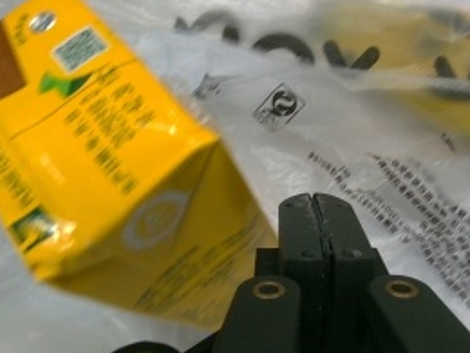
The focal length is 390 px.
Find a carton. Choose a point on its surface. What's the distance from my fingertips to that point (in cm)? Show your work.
Where the fingertips would meet: at (319, 238), depth ≈ 11.2 cm
Carton: at (76, 171), depth ≈ 7.0 cm
Ahead = object depth − fingertip depth = 7.0 − 11.2 = -4.2 cm
Right of the fingertips ≈ -4.6 cm
Down from the fingertips ≈ -1.4 cm
Total distance = √(ahead² + right² + down²) = √((-4.2)² + (-4.6)² + (-1.4)²) = 6.4 cm
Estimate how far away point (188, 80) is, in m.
0.209
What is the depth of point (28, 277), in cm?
18.5
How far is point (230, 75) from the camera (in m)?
0.195
